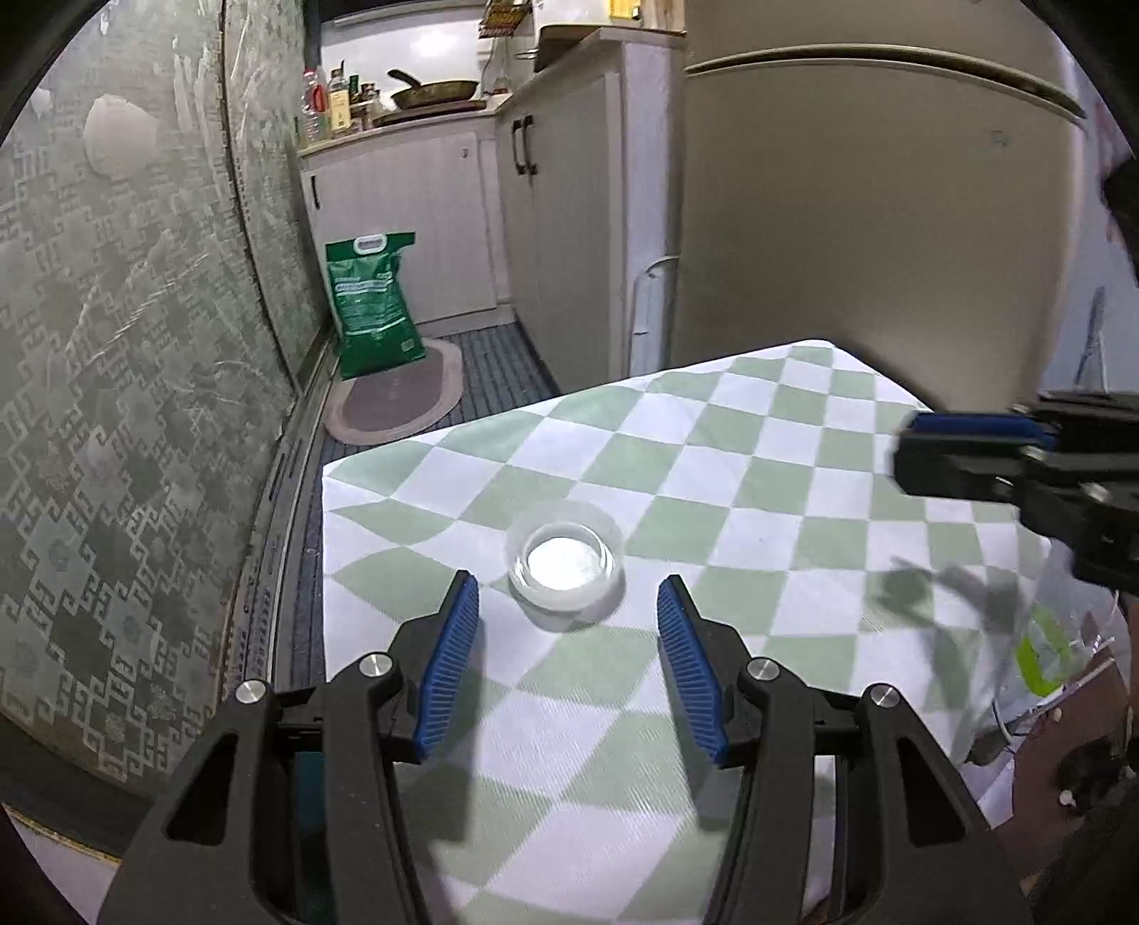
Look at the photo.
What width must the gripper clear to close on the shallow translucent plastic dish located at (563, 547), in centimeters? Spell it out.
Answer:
four centimetres
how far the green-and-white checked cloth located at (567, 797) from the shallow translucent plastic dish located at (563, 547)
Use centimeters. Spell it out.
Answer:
nine centimetres
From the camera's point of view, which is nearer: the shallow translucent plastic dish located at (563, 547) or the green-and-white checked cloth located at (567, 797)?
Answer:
the green-and-white checked cloth
